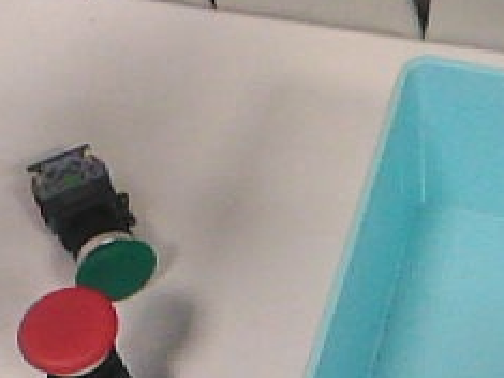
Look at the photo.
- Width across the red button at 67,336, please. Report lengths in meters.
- 0.038 m
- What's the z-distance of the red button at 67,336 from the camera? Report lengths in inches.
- 16.5 in
